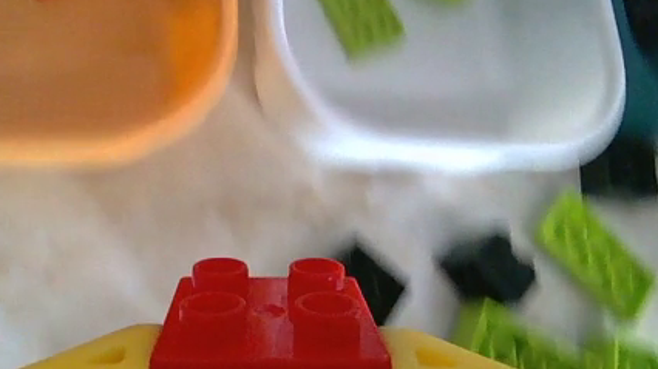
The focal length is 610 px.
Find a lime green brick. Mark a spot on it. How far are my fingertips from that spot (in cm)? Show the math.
Where the fingertips would meet: at (269, 361), depth: about 9.4 cm
Lime green brick: at (575, 235), depth: about 30.1 cm
Forward = object depth - fingertip depth = 30.1 - 9.4 = 20.7 cm
Right of the fingertips: about 15.4 cm
Down from the fingertips: about 1.4 cm
Total distance = sqrt(forward^2 + right^2 + down^2) = sqrt(20.7^2 + 15.4^2 + 1.4^2) = 25.8 cm
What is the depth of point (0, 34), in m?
0.257
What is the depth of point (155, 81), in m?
0.270
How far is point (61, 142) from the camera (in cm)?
18.8
